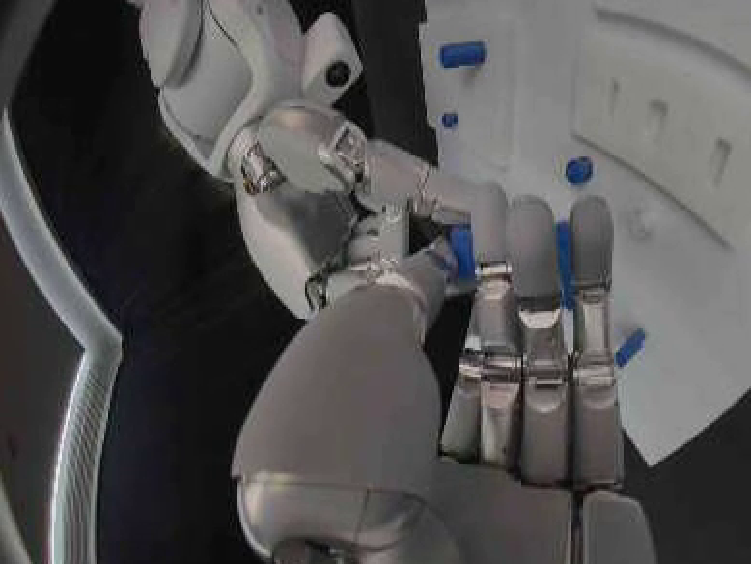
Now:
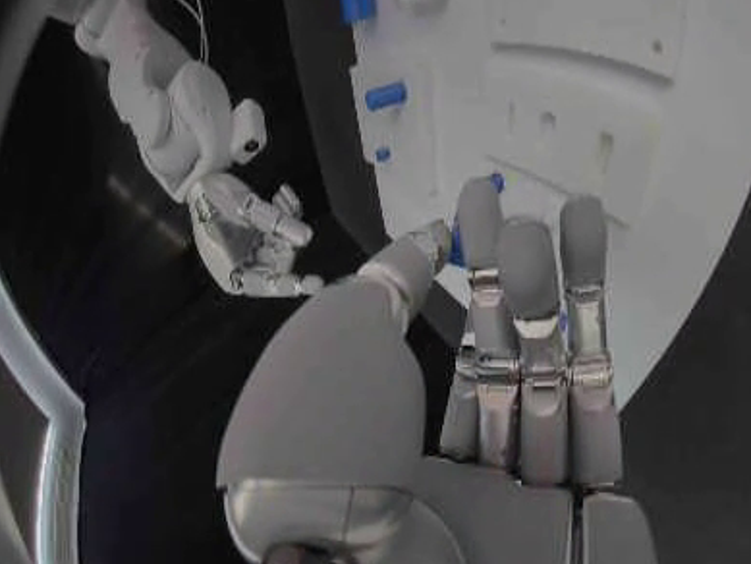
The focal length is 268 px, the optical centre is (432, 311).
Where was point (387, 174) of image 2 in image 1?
[453, 143]
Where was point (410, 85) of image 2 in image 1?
[489, 47]
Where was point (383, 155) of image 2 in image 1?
[450, 121]
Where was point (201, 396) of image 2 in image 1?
[237, 347]
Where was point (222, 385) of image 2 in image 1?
[259, 338]
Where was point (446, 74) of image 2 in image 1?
[536, 38]
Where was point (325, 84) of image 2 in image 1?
[386, 42]
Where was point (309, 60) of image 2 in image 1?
[370, 17]
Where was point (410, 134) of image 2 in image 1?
[485, 101]
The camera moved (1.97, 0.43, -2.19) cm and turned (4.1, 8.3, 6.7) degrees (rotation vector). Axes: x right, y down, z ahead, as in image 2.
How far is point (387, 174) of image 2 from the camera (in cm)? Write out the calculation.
Same point in image 1: (453, 143)
Lens distortion: too large to triangulate
Estimated depth ≈ 29.2 cm
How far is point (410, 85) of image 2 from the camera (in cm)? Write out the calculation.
Same point in image 1: (489, 47)
Lens distortion: too large to triangulate
Estimated depth ≈ 20.0 cm
